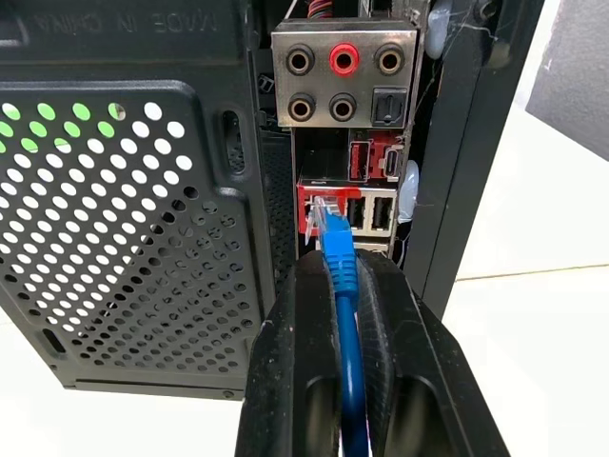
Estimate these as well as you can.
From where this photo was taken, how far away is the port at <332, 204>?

In camera coordinates, the port at <332, 204> has a depth of 13.0 cm.

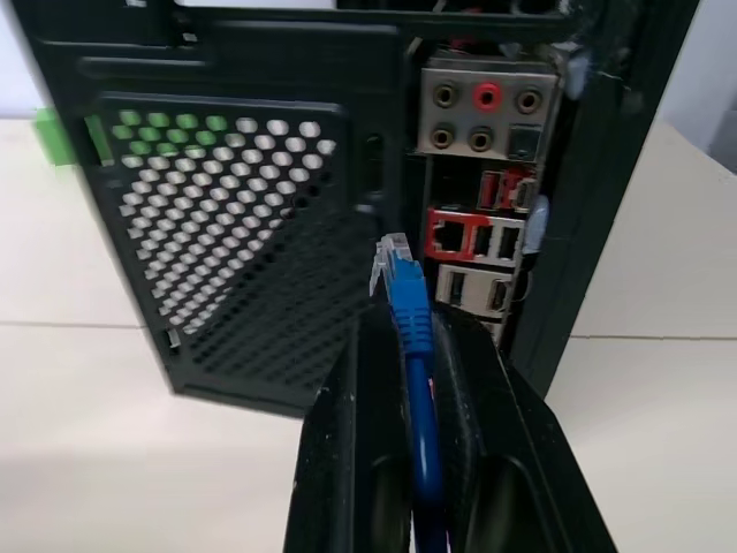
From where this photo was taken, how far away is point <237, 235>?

In camera coordinates, point <237, 235> has a depth of 17.8 cm.

